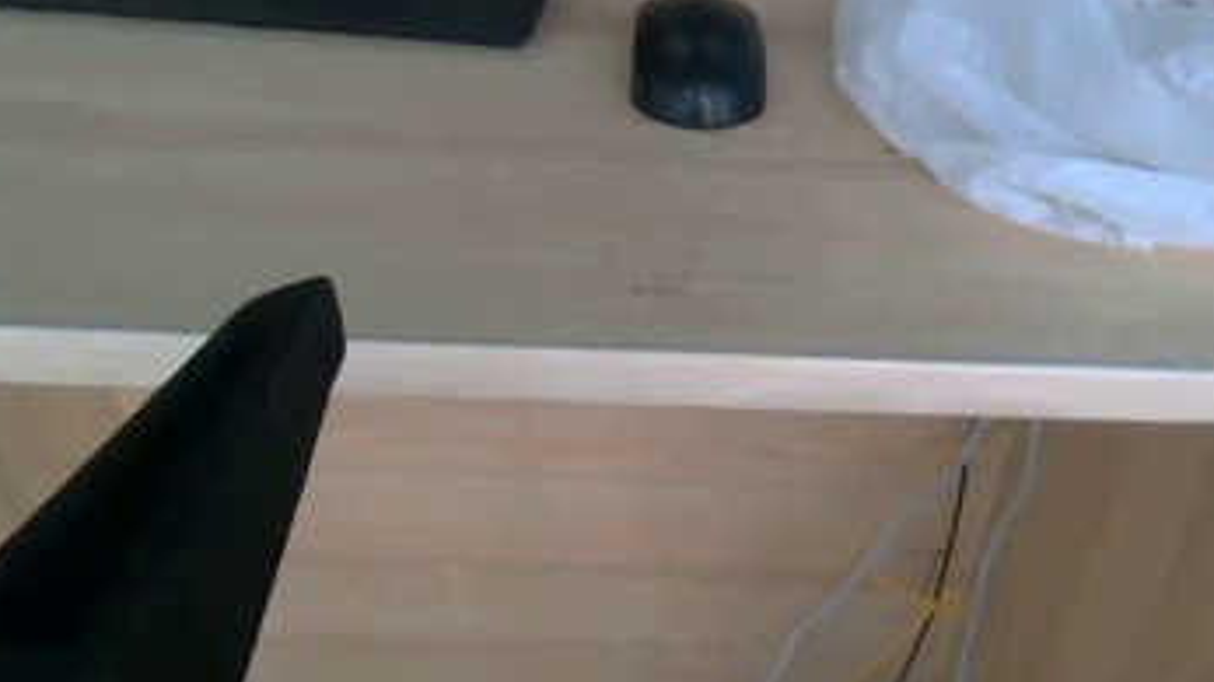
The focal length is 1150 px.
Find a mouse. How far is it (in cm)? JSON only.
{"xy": [697, 40], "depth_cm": 41.8}
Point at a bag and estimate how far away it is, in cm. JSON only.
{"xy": [1187, 43], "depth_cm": 33.9}
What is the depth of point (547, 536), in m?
1.00
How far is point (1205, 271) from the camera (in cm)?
35.5
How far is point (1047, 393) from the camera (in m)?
0.31
